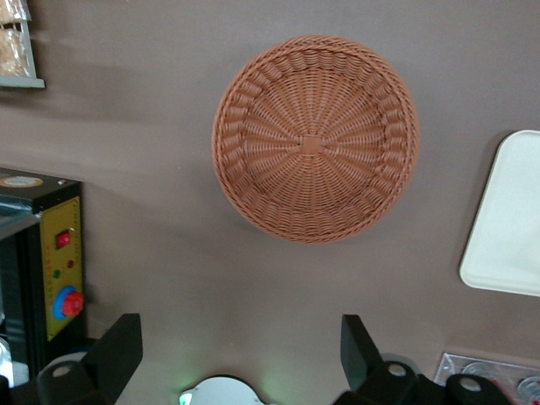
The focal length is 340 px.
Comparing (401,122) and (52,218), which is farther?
(52,218)

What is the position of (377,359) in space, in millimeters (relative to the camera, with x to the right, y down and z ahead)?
(37, 53, 113)

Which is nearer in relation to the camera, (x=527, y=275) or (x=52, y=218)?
(x=52, y=218)

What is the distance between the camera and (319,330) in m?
0.64

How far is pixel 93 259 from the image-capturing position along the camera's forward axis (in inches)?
24.94

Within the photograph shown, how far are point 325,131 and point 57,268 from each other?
488 millimetres

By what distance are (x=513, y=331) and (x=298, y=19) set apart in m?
0.65

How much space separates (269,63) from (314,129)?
116mm

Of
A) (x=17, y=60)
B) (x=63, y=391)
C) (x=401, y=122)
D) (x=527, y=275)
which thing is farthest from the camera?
(x=527, y=275)

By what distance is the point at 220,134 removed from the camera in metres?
0.49

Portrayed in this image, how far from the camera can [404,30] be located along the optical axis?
487 millimetres

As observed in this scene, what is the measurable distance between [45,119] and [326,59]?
0.47 metres

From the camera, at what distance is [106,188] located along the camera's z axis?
592 millimetres

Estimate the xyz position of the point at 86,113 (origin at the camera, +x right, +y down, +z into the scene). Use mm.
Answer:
(-302, -146, 558)

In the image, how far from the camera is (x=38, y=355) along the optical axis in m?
0.55

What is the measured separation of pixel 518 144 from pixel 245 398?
647 mm

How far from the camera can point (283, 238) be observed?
1.754 feet

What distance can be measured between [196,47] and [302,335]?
1.748 ft

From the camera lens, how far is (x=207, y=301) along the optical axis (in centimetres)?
64.0

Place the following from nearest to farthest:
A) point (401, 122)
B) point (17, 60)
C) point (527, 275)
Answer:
point (401, 122) → point (17, 60) → point (527, 275)

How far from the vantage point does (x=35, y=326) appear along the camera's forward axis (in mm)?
533

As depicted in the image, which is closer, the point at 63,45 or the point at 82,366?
the point at 82,366

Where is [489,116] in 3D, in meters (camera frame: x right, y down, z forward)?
(0.329, -0.129, 0.509)
